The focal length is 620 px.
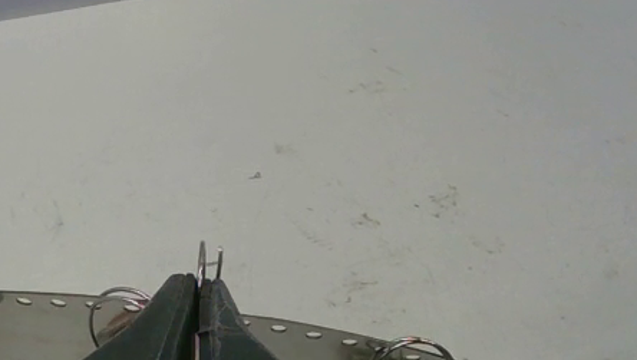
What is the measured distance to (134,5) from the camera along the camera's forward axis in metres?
0.658

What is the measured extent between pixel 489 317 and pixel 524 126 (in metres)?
0.209

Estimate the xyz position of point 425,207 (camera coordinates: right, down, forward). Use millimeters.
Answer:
(83, 22, 512)

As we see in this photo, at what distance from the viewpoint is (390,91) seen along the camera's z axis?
0.604 m

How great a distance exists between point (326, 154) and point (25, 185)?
25.3 cm

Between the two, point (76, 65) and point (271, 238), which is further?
point (76, 65)

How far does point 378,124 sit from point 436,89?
0.079m

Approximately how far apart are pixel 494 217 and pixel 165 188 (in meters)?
0.261

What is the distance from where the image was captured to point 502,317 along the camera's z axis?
1.479 feet

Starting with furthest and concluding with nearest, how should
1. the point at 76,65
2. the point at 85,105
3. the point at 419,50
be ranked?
the point at 419,50 → the point at 76,65 → the point at 85,105

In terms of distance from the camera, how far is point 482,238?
1.629 ft

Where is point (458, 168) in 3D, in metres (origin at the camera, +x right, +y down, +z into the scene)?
(0.114, -0.009, 0.545)

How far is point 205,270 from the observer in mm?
443

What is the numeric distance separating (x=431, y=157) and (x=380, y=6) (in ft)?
0.740

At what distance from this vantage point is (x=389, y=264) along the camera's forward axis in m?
0.470

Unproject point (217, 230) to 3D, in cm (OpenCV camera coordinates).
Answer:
(-7.8, 3.9, 47.1)

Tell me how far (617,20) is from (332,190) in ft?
1.332

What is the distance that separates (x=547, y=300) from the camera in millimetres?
466

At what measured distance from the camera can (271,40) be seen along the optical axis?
639mm

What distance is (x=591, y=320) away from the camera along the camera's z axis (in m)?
0.459

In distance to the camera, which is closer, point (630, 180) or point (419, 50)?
point (630, 180)

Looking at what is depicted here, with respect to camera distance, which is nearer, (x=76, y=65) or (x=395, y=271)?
(x=395, y=271)

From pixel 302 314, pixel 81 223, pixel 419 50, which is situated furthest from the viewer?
pixel 419 50
